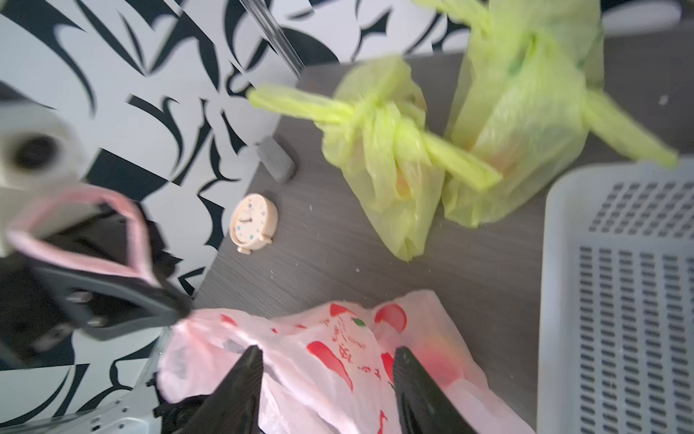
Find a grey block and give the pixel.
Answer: 275,164
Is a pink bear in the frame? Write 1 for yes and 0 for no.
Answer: 0
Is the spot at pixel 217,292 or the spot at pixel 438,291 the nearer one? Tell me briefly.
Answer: the spot at pixel 438,291
